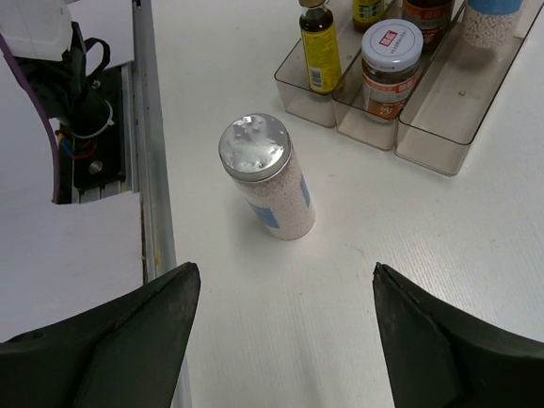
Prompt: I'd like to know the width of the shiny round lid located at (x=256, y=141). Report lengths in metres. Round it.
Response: 0.06 metres

